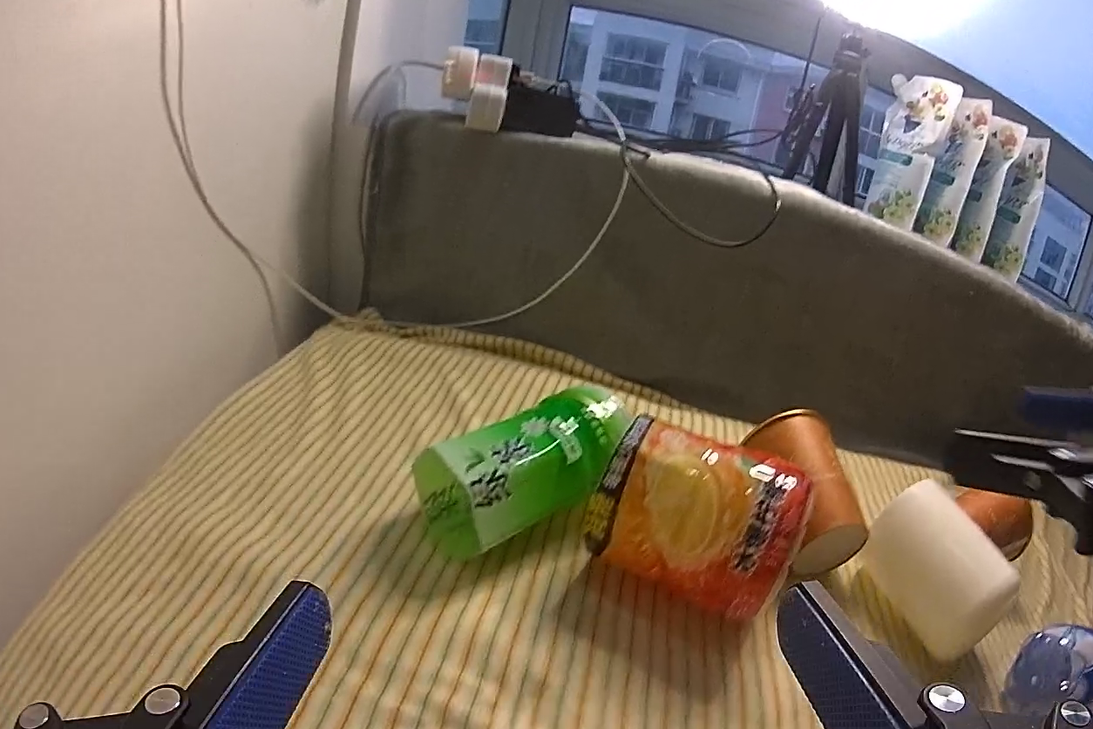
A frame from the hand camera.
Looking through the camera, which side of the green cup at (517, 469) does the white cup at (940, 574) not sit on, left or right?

Left.

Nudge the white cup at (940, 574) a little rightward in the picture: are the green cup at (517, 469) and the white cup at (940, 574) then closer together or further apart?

Further apart.

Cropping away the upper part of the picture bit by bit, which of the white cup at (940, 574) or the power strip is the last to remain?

The white cup.

